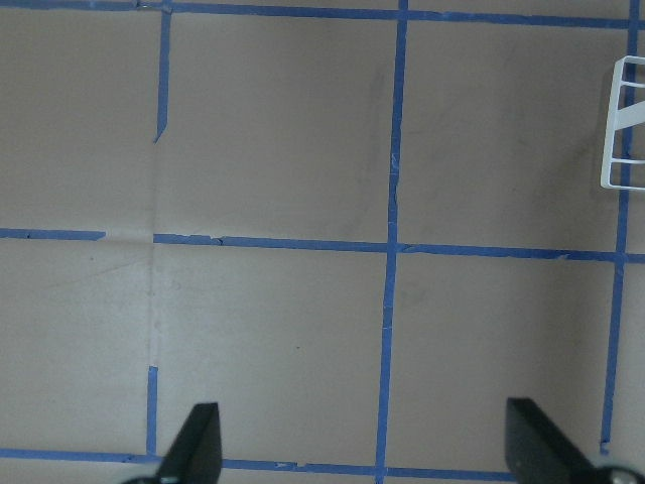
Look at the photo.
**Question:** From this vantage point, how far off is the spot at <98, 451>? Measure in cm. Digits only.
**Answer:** 50.2

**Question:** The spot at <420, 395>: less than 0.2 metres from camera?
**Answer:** No.

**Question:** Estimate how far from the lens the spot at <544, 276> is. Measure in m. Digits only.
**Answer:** 0.485

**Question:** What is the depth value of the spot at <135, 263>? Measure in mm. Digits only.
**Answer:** 491

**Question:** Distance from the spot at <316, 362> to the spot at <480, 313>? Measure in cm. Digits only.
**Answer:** 17.8

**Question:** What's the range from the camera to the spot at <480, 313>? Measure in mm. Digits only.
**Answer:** 488

